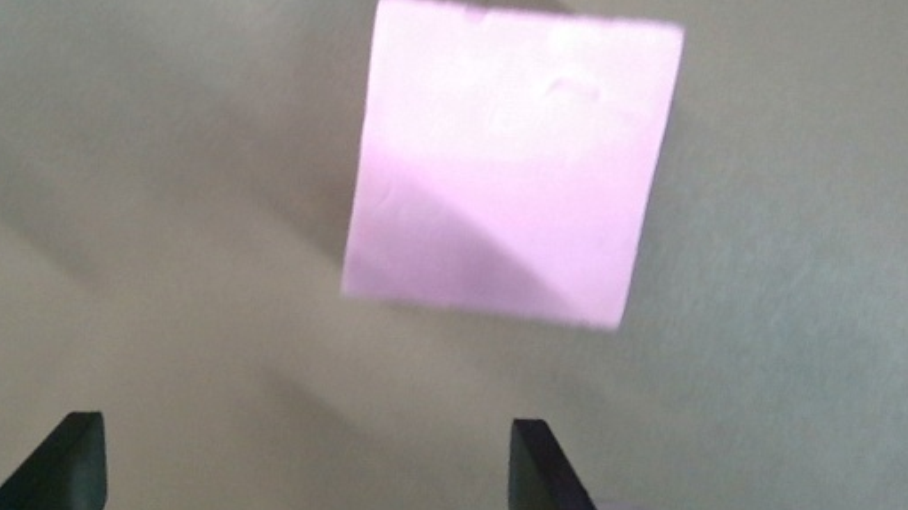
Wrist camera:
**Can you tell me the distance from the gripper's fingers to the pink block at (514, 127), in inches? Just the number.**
3.6

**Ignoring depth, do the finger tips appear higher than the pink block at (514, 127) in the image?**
no

